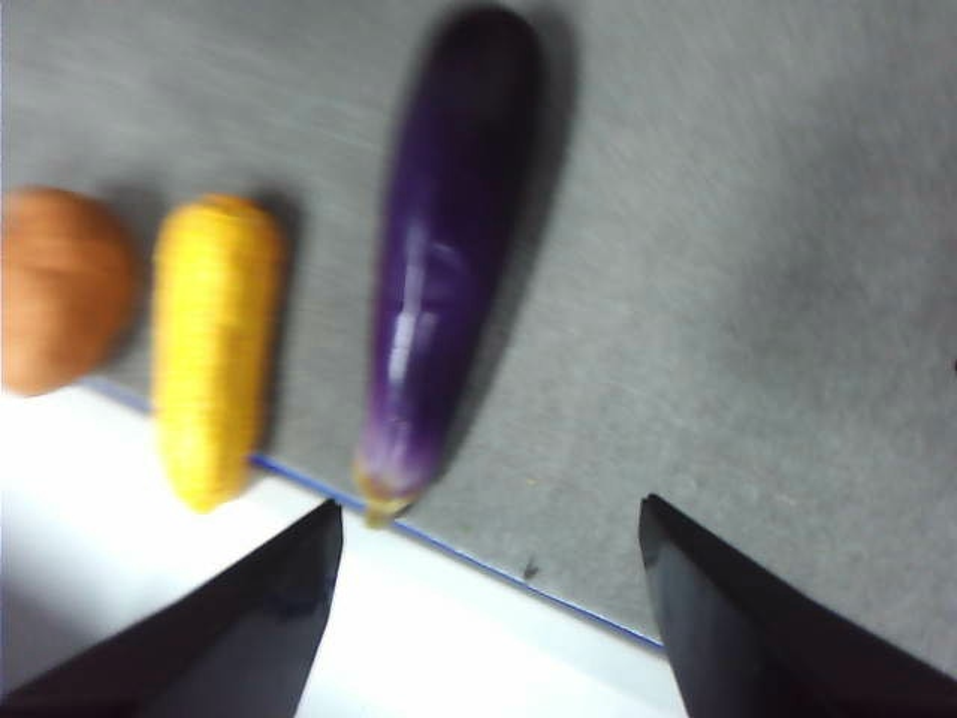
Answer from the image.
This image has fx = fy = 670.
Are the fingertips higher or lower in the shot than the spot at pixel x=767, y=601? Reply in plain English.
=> The fingertips are higher in the shot.
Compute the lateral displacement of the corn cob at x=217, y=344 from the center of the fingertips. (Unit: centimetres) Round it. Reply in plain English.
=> Lining my fingers up with the corn cob at x=217, y=344 takes a sideways move of 11 cm left.
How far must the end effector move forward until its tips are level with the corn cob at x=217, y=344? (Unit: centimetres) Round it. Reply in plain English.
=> Measured along the approach axis, the fingertips are short of the corn cob at x=217, y=344 by 14 cm.
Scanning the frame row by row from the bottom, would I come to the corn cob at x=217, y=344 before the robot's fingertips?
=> No.
